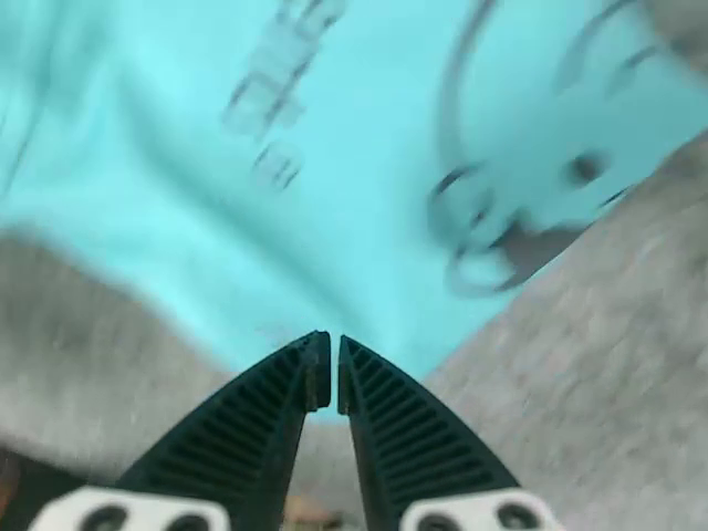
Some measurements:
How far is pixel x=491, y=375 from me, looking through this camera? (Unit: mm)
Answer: Pixel x=491, y=375 sits 214 mm from the camera.
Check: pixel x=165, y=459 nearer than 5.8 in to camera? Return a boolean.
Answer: True
